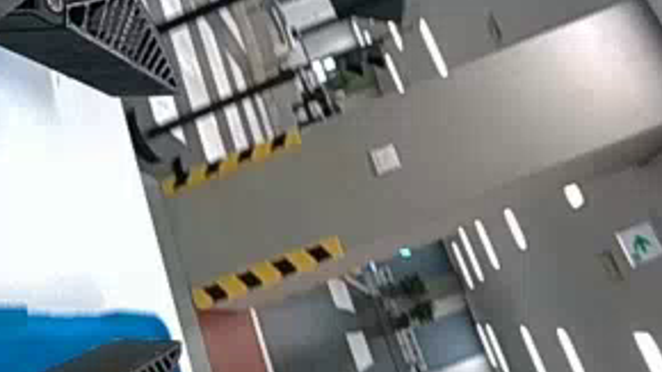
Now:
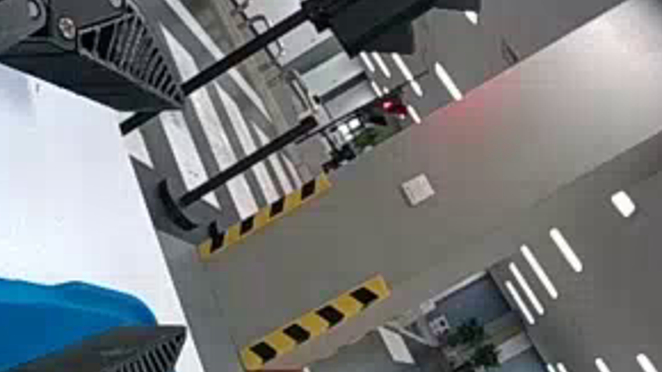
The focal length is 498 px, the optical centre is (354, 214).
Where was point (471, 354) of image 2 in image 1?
[409, 308]
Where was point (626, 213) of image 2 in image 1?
[575, 205]
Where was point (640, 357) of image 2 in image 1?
[560, 330]
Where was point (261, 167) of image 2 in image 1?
[232, 108]
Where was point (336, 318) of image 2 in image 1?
[288, 270]
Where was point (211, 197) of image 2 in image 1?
[178, 131]
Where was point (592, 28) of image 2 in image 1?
[576, 29]
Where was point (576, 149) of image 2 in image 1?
[539, 145]
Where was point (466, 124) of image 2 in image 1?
[443, 104]
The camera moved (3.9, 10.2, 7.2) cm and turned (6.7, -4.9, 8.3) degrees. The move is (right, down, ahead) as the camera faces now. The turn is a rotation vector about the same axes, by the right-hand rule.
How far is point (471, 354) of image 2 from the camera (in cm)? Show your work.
Match in image 1: (409, 308)
Lens distortion: small
With the camera's turn undone = (409, 308) rotated by (-6.7, 4.9, -8.3) degrees = (473, 359)
Parallax in y = 359 - 354 = 5 px, too small to triangulate
Depth by eye ≈ 992.9 cm
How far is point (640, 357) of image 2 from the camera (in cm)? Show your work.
Match in image 1: (560, 330)
Lens distortion: small
With the camera's turn undone = (560, 330) rotated by (-6.7, 4.9, -8.3) degrees = (640, 363)
Parallax in y = 363 - 357 = 6 px, too small to triangulate
Depth by eye ≈ 592.7 cm
